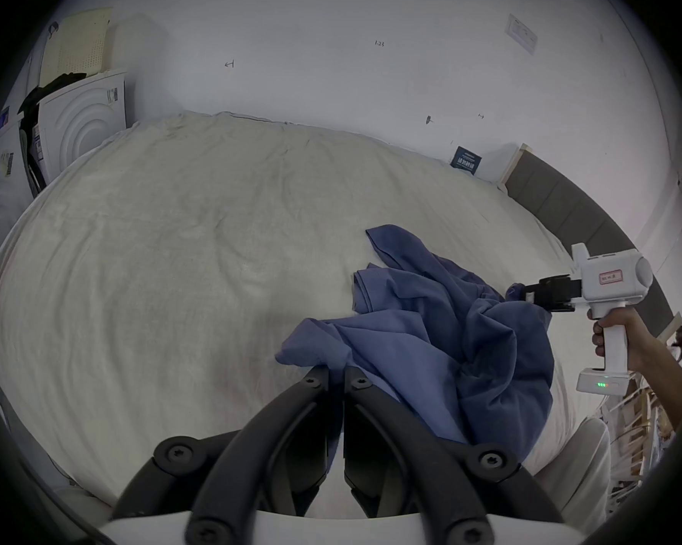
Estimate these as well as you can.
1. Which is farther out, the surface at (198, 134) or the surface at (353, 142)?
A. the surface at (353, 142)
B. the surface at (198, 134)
A. the surface at (353, 142)
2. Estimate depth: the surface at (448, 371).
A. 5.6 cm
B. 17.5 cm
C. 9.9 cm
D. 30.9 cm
B. 17.5 cm
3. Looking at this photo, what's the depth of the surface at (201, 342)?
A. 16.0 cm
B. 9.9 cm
A. 16.0 cm
